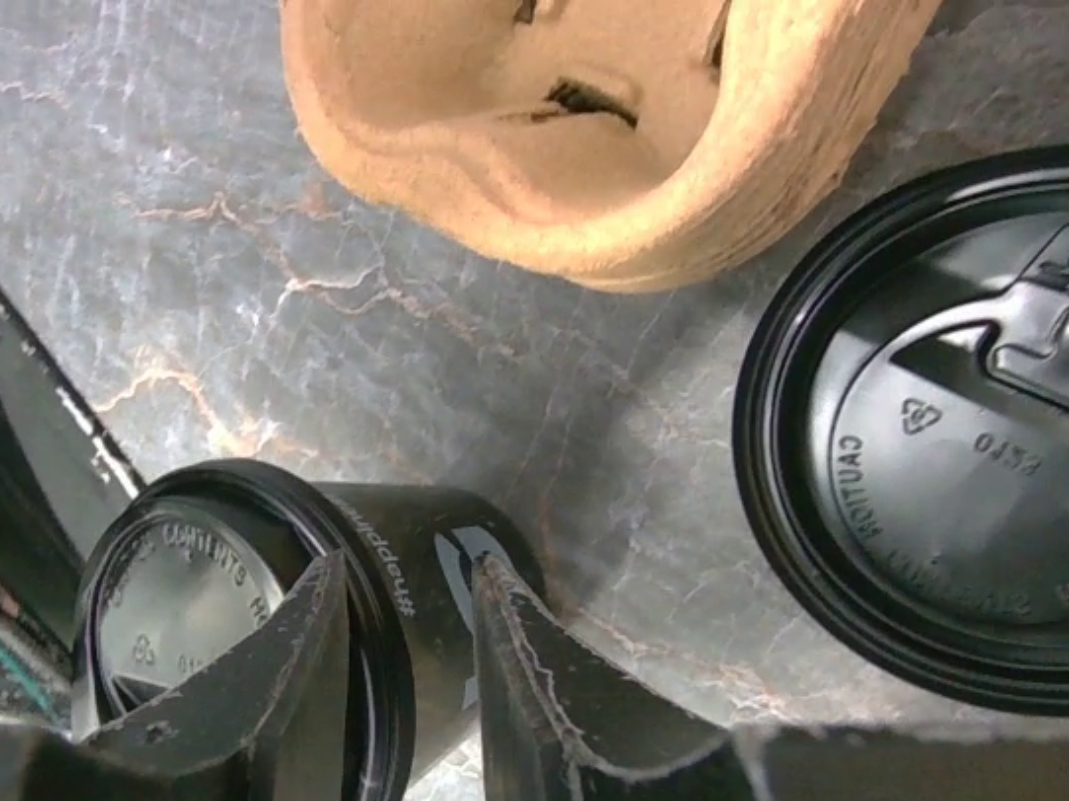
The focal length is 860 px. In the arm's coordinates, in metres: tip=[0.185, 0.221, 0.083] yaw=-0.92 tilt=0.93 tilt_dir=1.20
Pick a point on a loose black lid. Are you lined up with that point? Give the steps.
Loose black lid: pixel (1012, 425)
Where the gripper would land if it went straight down: (615, 504)
Offset right in the picture ≈ 0.085 m
Offset up in the picture ≈ 0.026 m
Picture right, in the arm's axes = (cos(yaw), sin(yaw)) = (cos(-0.92), sin(-0.92)) = (0.606, -0.796)
Picture up, in the arm's axes = (-sin(yaw), cos(yaw)) = (0.796, 0.606)
Move = offset right × picture right + offset up × picture up = 0.085 × (0.606, -0.796) + 0.026 × (0.796, 0.606) = (0.072, -0.052) m
Target = tip + move = (0.185, 0.221) + (0.072, -0.052) = (0.257, 0.169) m
Distance to move = √(0.072² + (-0.052)²) = 0.089 m
Lined up (within 0.02 m)? 0.089 ≥ 0.02, so no
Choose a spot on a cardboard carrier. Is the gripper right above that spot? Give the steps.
Cardboard carrier: pixel (598, 119)
Where the gripper would land if it went straight down: (615, 504)
Offset right in the picture ≈ 0.013 m
Offset up in the picture ≈ 0.085 m
Picture right, in the arm's axes = (cos(yaw), sin(yaw)) = (cos(-0.92), sin(-0.92)) = (0.606, -0.796)
Picture up, in the arm's axes = (-sin(yaw), cos(yaw)) = (0.796, 0.606)
Move = offset right × picture right + offset up × picture up = 0.013 × (0.606, -0.796) + 0.085 × (0.796, 0.606) = (0.076, 0.041) m
Target = tip + move = (0.185, 0.221) + (0.076, 0.041) = (0.261, 0.262) m
Distance to move = √(0.076² + 0.041²) = 0.086 m
Lined up (within 0.02 m)? 0.086 ≥ 0.02, so no
